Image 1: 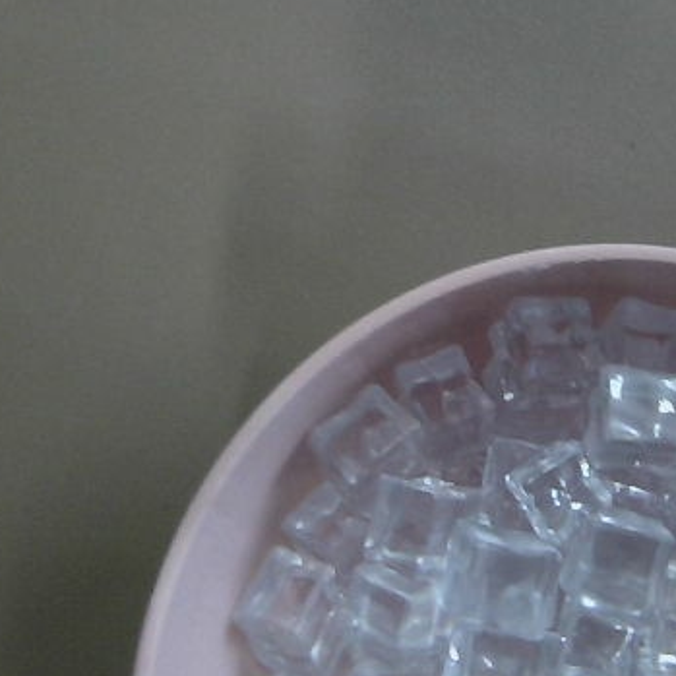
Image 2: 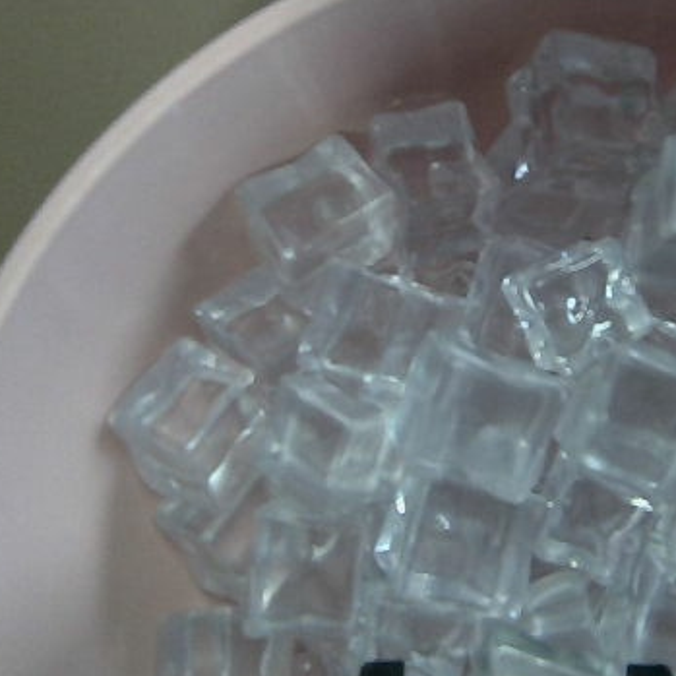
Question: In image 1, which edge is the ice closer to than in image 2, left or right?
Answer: right

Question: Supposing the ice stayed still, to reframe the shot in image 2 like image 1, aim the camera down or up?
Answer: up

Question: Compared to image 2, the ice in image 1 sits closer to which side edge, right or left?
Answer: right

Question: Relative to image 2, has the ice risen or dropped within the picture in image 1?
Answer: dropped

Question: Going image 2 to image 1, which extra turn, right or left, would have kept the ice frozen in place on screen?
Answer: right

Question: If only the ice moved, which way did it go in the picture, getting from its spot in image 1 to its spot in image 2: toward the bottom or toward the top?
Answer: toward the top

